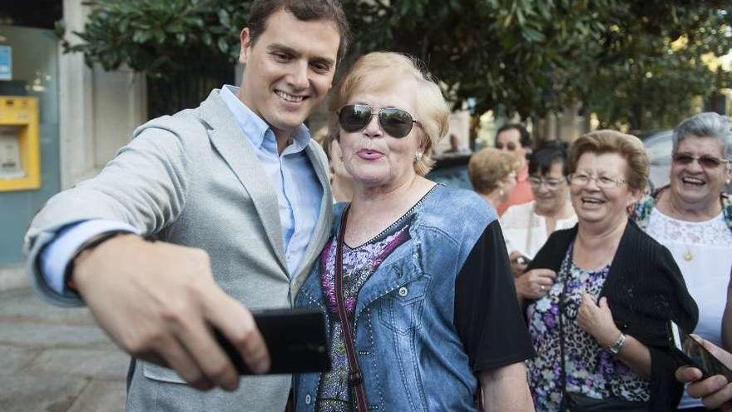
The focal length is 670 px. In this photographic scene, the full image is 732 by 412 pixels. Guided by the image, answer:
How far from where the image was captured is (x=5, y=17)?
7414 millimetres

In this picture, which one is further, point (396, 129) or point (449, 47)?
point (449, 47)

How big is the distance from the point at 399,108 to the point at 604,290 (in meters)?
1.21

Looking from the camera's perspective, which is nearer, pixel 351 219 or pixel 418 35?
pixel 351 219

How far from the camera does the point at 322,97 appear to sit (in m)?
2.18

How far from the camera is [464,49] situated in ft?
21.6

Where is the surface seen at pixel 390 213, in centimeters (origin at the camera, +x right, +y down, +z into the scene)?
(8, 2, 206)

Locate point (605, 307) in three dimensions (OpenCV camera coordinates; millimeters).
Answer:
(920, 389, 2584)

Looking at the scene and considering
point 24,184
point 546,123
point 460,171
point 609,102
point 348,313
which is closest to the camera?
point 348,313

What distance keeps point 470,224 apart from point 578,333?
3.47ft

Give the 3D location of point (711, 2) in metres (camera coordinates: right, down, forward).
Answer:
(3.62, -2.13, 7.06)

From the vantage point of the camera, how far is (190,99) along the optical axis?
8258mm

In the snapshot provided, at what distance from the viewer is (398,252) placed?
193 cm

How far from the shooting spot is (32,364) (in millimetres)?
5254

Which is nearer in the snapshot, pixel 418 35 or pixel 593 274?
pixel 593 274

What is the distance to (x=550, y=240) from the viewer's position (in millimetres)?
3039

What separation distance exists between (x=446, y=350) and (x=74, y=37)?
6925mm

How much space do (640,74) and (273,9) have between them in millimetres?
7807

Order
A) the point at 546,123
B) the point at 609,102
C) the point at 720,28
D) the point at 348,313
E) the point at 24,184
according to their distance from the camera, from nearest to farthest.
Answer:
the point at 348,313 < the point at 24,184 < the point at 720,28 < the point at 609,102 < the point at 546,123

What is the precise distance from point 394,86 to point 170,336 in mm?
1426

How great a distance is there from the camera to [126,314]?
2.70ft

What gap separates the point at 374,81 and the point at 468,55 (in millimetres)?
4670

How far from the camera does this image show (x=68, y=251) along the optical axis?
93cm
